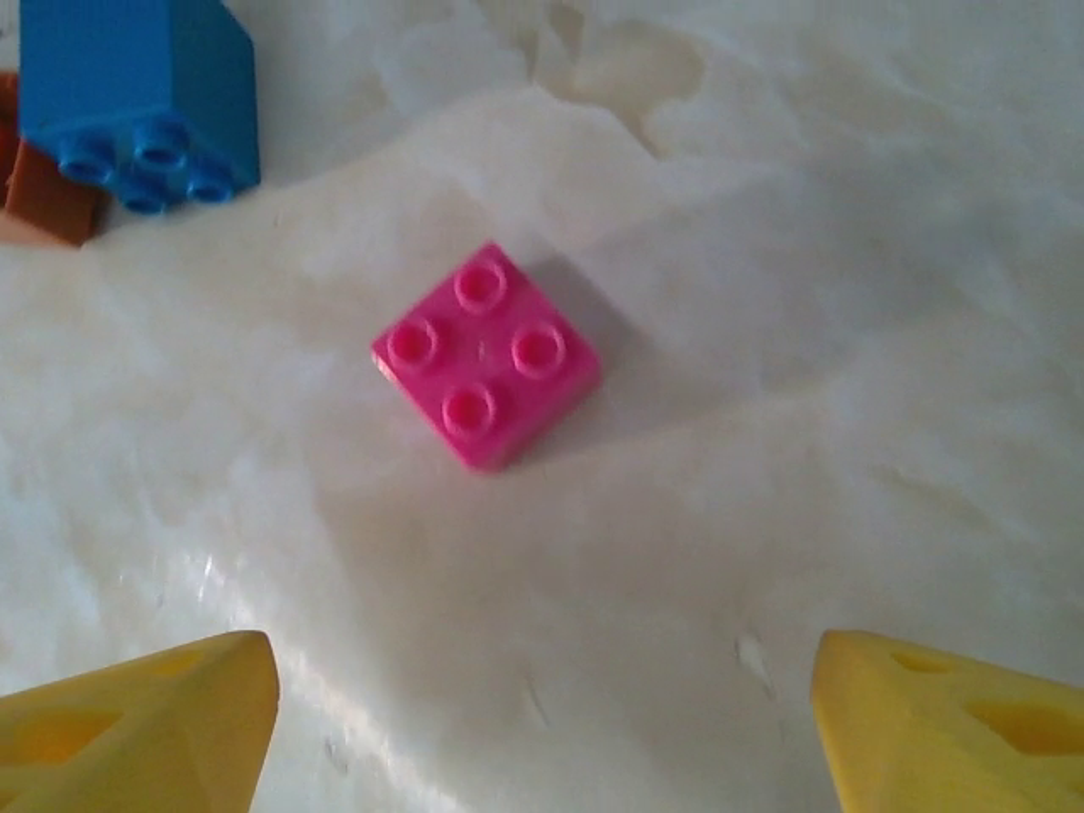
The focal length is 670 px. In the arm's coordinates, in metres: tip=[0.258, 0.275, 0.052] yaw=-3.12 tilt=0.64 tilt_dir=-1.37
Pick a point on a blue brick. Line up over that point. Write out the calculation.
Blue brick: at (146, 102)
Going straight down, the gripper lands at: (571, 626)
Offset right in the picture ≈ -0.076 m
Offset up in the picture ≈ 0.098 m
Picture right, in the arm's axes = (cos(yaw), sin(yaw)) = (cos(-3.12), sin(-3.12)) = (-1.000, -0.022)
Picture up, in the arm's axes = (-sin(yaw), cos(yaw)) = (0.022, -1.000)
Move = offset right × picture right + offset up × picture up = -0.076 × (-1.000, -0.022) + 0.098 × (0.022, -1.000) = (0.078, -0.096) m
New position = tip + move = (0.258, 0.275) + (0.078, -0.096) = (0.336, 0.179) m
Distance to move = √(0.078² + (-0.096)²) = 0.124 m
Lined up before moving (within 0.02 m)? 0.124 ≥ 0.02, so no
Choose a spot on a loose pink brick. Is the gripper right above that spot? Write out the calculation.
Loose pink brick: at (488, 354)
Going straight down, the gripper lands at: (571, 626)
Offset right in the picture ≈ -0.013 m
Offset up in the picture ≈ 0.050 m
Picture right, in the arm's axes = (cos(yaw), sin(yaw)) = (cos(-3.12), sin(-3.12)) = (-1.000, -0.022)
Picture up, in the arm's axes = (-sin(yaw), cos(yaw)) = (0.022, -1.000)
Move = offset right × picture right + offset up × picture up = -0.013 × (-1.000, -0.022) + 0.050 × (0.022, -1.000) = (0.014, -0.050) m
New position = tip + move = (0.258, 0.275) + (0.014, -0.050) = (0.272, 0.225) m
Distance to move = √(0.014² + (-0.050)²) = 0.052 m
Lined up (within 0.02 m)? 0.052 ≥ 0.02, so no
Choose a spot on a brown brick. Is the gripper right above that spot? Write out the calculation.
Brown brick: at (41, 197)
Going straight down, the gripper lands at: (571, 626)
Offset right in the picture ≈ -0.110 m
Offset up in the picture ≈ 0.088 m
Picture right, in the arm's axes = (cos(yaw), sin(yaw)) = (cos(-3.12), sin(-3.12)) = (-1.000, -0.022)
Picture up, in the arm's axes = (-sin(yaw), cos(yaw)) = (0.022, -1.000)
Move = offset right × picture right + offset up × picture up = -0.110 × (-1.000, -0.022) + 0.088 × (0.022, -1.000) = (0.112, -0.086) m
New position = tip + move = (0.258, 0.275) + (0.112, -0.086) = (0.370, 0.189) m
Distance to move = √(0.112² + (-0.086)²) = 0.141 m
Lined up (within 0.02 m)? 0.141 ≥ 0.02, so no
